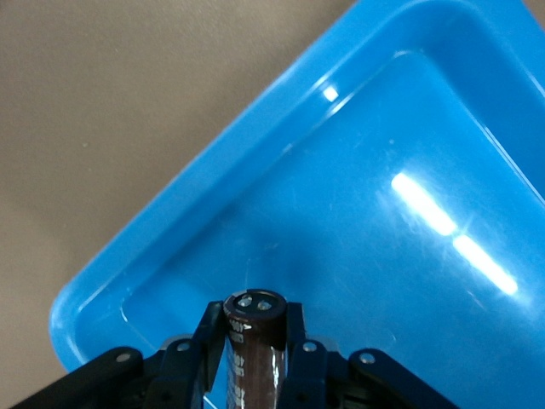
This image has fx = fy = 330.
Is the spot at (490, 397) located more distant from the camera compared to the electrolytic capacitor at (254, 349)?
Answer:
Yes.
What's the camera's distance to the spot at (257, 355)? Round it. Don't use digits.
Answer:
Six inches.
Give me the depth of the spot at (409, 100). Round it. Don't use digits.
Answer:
Six inches.
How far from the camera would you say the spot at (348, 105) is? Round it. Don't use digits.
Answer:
Six inches.
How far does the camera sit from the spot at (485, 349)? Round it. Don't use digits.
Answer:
Seven inches.
